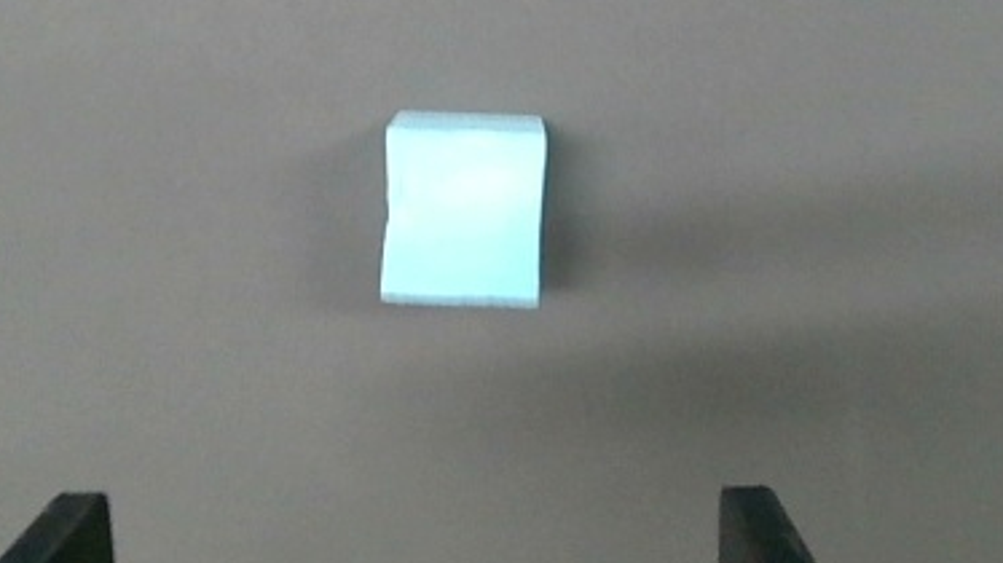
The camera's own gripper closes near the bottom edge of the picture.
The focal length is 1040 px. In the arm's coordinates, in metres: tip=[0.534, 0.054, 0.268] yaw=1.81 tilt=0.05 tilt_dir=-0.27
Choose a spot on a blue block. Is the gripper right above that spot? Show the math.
Blue block: pixel (462, 245)
Where the gripper would land: (469, 270)
Error right in the image ≈ -0.002 m
Error up in the image ≈ 0.008 m
Image right, in the arm's axes = (cos(yaw), sin(yaw)) = (cos(1.81), sin(1.81)) = (-0.237, 0.972)
Image up, in the arm's axes = (-sin(yaw), cos(yaw)) = (-0.972, -0.237)
Move = error right × image right + error up × image up = -0.002 × (-0.237, 0.972) + 0.008 × (-0.972, -0.237) = (-0.007, -0.004) m
Target = tip + move = (0.534, 0.054) + (-0.007, -0.004) = (0.527, 0.050) m
Distance to move = √((-0.007)² + (-0.004)²) = 0.008 m
Lined up (within 0.02 m)? 0.008 < 0.02, so yes
